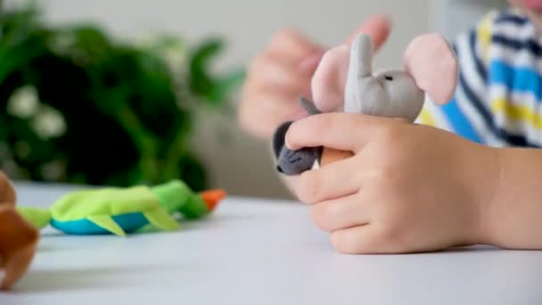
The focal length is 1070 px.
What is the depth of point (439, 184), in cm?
52.5
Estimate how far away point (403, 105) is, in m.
0.533
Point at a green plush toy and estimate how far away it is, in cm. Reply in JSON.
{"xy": [124, 209], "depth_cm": 60.5}
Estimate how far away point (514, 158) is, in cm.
54.5
